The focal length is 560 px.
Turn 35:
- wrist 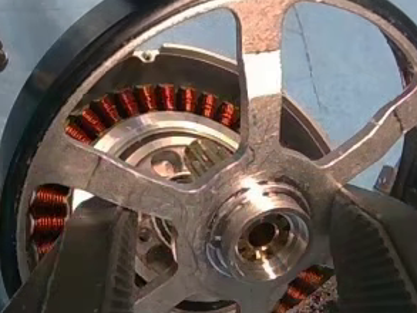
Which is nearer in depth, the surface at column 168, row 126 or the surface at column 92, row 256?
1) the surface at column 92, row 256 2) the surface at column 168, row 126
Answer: 1)
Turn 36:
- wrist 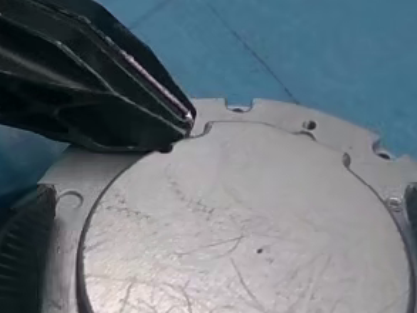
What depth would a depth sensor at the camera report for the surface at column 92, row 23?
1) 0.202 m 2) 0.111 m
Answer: 2)
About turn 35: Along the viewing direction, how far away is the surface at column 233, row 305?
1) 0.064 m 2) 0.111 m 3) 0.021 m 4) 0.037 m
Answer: 2)
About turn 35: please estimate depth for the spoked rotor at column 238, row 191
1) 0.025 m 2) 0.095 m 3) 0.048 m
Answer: 2)
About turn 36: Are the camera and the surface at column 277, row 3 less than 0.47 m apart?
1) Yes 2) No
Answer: 1)
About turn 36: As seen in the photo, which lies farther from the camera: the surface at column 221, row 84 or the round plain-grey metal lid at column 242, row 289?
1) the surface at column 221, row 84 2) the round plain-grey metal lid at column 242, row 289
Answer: 1)
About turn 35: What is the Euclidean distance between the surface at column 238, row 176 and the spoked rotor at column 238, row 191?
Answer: 0.003 m
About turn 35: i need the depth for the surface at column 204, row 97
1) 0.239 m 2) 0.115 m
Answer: 2)
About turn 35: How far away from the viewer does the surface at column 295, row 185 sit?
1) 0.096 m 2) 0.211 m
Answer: 1)
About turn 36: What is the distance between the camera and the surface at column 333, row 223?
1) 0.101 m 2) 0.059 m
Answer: 1)
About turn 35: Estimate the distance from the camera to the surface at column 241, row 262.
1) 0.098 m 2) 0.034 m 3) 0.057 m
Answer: 1)
